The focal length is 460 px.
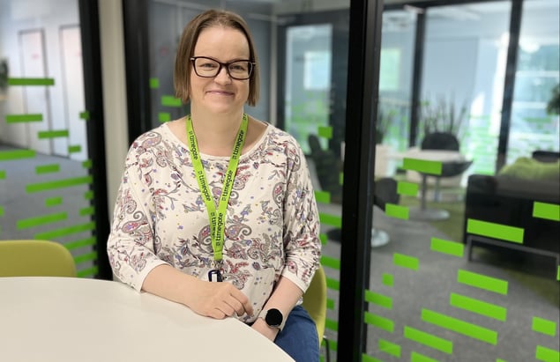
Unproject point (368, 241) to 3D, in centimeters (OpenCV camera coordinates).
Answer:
(39, 27, 206)

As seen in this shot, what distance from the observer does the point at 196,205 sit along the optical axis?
4.64 feet

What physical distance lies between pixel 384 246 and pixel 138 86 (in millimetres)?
1808

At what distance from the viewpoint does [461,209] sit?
301cm

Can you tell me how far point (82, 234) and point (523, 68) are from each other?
118 inches

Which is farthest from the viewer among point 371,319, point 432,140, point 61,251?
point 432,140

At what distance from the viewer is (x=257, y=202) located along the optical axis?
56.6 inches

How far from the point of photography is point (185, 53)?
1434mm

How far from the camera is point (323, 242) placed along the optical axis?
87.4 inches

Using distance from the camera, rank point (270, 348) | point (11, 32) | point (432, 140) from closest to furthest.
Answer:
point (270, 348) → point (11, 32) → point (432, 140)

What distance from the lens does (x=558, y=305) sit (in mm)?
2592

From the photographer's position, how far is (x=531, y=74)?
2840 mm

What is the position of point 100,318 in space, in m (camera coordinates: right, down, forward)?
(-0.45, 0.34, 1.15)

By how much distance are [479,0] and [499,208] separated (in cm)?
254

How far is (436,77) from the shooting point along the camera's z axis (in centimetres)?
488

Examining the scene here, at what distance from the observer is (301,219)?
60.7 inches

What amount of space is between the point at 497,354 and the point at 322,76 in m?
2.99

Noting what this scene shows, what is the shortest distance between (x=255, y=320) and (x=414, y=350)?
4.07 feet

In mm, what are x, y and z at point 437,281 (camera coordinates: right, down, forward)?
(1023, 651, 2992)

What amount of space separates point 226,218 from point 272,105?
2707 millimetres

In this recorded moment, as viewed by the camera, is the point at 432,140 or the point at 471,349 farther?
the point at 432,140

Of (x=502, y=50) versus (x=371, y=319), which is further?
(x=502, y=50)

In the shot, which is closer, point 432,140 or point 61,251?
point 61,251
